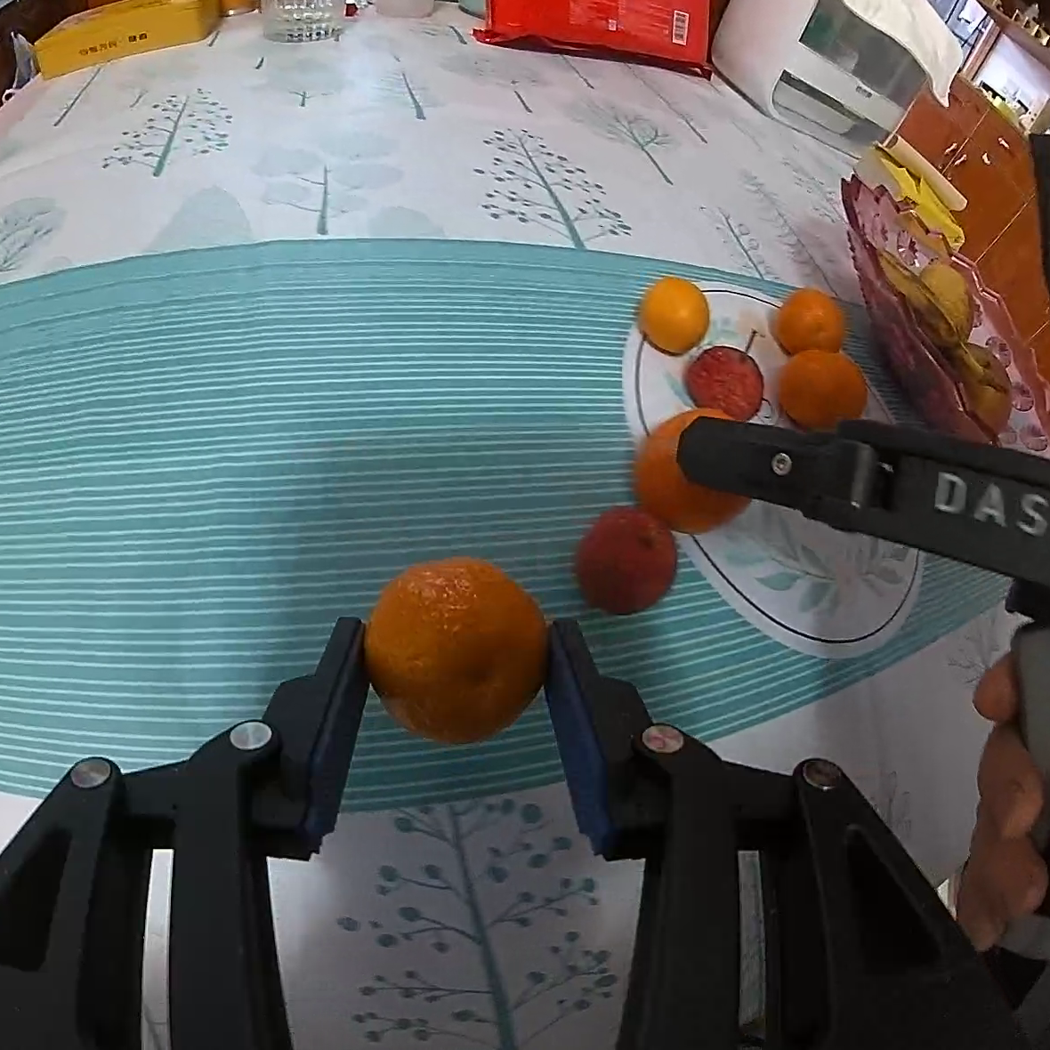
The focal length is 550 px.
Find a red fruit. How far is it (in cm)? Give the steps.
Pixel: (626, 558)
Edge pixels: (609, 612), (643, 510)
Size in the image = √((643 − 609)² + (612 − 510)²) = 108 px
Real size ≈ 3.4 cm
Distance from the camera = focal length × real size / size in the image = 550 × 3.4 / 108 = 17.3 cm
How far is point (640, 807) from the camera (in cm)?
6.3
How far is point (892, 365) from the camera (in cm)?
24.3
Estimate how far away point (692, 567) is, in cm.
18.9
